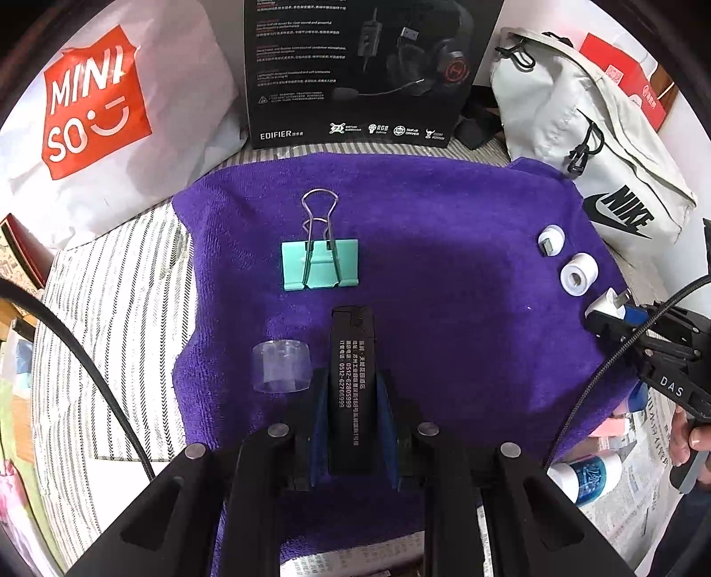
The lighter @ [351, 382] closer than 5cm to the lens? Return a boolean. False
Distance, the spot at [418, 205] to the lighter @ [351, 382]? 140mm.
